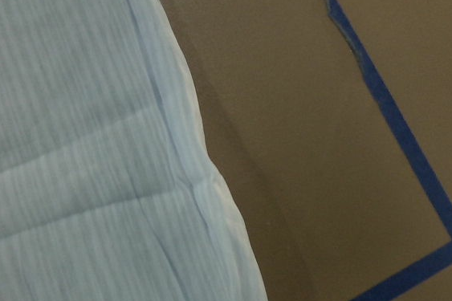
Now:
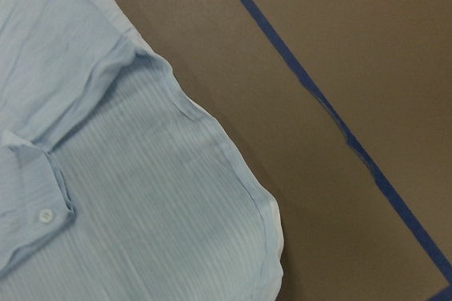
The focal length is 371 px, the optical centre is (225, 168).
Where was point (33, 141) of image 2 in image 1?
out of view
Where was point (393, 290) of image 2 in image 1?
[372, 242]
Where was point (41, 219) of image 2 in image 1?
out of view
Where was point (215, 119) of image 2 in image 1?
out of view
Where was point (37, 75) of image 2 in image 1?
out of view
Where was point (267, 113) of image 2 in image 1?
out of view
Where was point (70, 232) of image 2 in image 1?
out of view
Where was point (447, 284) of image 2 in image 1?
[448, 239]
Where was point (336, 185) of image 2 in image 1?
[305, 74]
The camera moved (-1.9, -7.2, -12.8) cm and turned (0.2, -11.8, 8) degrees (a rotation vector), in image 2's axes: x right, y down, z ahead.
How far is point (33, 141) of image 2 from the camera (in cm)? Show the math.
Match in image 1: out of view, so can't triangulate
Estimated depth ≈ 35.3 cm
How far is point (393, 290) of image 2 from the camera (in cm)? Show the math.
Match in image 1: (372, 242)
Lens distortion: small
With the camera's turn undone = (372, 242) rotated by (-0.2, 11.8, -8) degrees = (480, 223)
Parallax in x = 480 − 393 = 87 px
Pixels from centre = 480 − 225 = 255 px
Depth = (focal length × move right − pixels from centre × move ahead) / parallax = (371 × (-1.9) − 255 × (-12.8)) / 87 = (-704.9 − (-3264)) / 87 = 2559.1 / 87 = 29.4 cm
